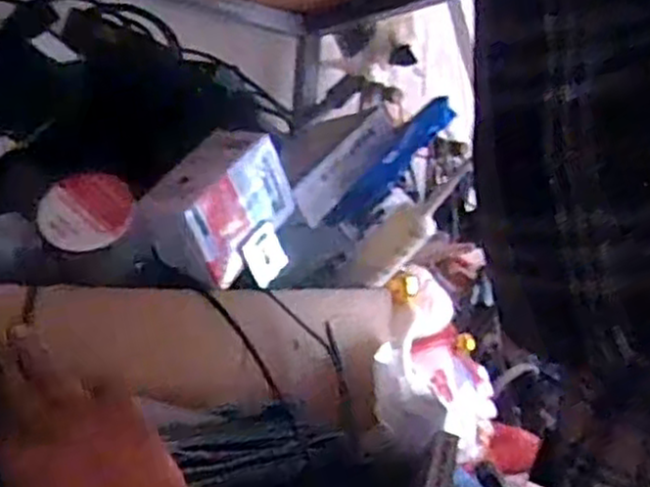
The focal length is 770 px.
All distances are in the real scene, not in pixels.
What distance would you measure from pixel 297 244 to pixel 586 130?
0.339 meters

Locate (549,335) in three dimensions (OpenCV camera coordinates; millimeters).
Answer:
(135, 55, 459)

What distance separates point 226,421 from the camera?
586mm

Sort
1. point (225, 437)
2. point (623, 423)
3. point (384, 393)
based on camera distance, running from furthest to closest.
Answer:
point (384, 393)
point (225, 437)
point (623, 423)

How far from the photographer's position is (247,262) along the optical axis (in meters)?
0.636

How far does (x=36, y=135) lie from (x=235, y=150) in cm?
18.0

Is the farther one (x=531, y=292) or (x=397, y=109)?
(x=397, y=109)

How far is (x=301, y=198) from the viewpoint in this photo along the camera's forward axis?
0.682 meters

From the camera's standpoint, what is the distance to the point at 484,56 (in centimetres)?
45.5

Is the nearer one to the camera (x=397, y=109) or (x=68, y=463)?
(x=68, y=463)

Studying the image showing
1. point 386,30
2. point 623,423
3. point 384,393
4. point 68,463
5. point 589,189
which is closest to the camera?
point 589,189

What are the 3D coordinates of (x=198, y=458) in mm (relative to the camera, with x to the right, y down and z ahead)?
(-94, 159, 576)

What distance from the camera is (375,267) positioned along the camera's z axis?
721 mm

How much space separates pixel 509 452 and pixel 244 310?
45.9cm

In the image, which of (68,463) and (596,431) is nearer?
(68,463)

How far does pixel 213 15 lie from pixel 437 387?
1.840ft

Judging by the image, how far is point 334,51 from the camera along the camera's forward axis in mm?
1035

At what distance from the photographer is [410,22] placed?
0.938m

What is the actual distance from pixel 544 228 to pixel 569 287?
0.036 m

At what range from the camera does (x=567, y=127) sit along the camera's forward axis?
39.8 cm

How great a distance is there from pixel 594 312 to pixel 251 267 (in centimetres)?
30.6

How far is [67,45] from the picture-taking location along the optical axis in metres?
0.698

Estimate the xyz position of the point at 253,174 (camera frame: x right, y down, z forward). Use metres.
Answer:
(-0.058, -0.056, 0.627)
